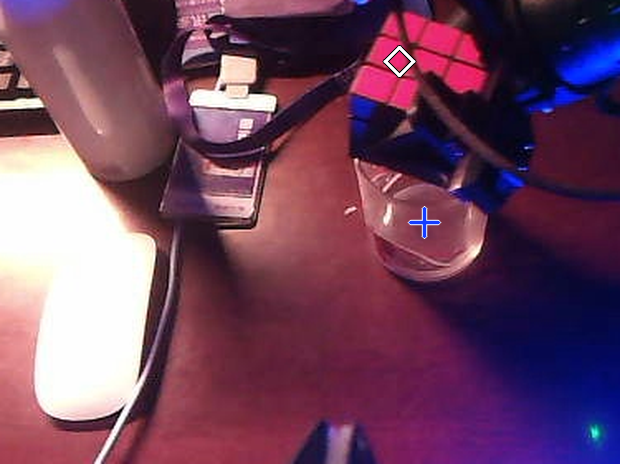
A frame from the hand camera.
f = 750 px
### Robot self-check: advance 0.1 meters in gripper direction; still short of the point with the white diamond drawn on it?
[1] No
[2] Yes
[2] Yes

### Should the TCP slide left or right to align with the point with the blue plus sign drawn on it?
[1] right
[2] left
[1] right

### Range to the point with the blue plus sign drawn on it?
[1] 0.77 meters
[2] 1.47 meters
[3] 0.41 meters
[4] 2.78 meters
[3] 0.41 meters

